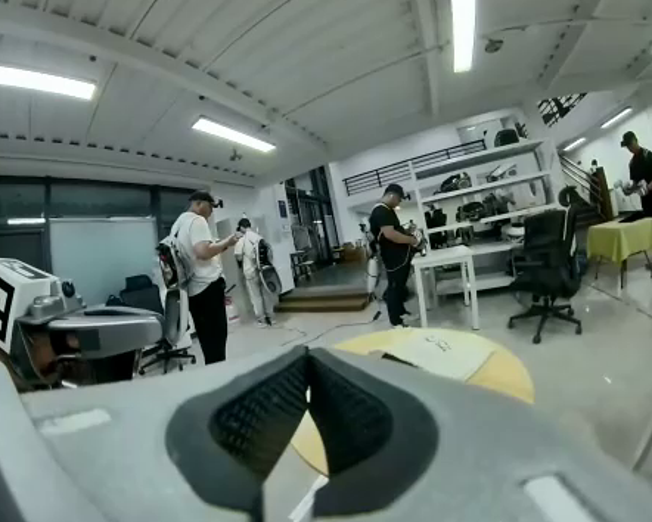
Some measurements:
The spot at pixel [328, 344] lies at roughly 2.46 m from the camera.
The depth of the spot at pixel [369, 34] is 1.49 m.
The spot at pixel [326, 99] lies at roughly 2.48 m from the camera.
